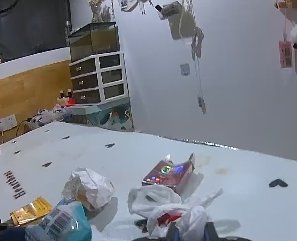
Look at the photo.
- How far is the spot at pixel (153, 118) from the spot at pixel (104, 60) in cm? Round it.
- 47 cm
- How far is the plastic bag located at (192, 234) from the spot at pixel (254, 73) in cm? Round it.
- 92 cm
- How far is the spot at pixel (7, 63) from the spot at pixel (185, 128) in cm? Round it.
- 136 cm
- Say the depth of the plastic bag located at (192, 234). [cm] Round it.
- 10 cm
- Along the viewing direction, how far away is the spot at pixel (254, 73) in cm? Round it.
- 90 cm
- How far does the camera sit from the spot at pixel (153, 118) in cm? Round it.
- 143 cm
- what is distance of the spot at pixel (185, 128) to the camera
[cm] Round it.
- 126 cm
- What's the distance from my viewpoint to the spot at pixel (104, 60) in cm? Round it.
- 140 cm
